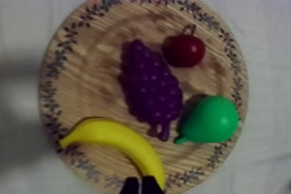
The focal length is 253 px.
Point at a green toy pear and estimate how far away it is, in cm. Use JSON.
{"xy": [210, 118], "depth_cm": 33.3}
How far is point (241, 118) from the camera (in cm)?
39.6
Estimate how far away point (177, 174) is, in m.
0.378
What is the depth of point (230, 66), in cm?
38.5
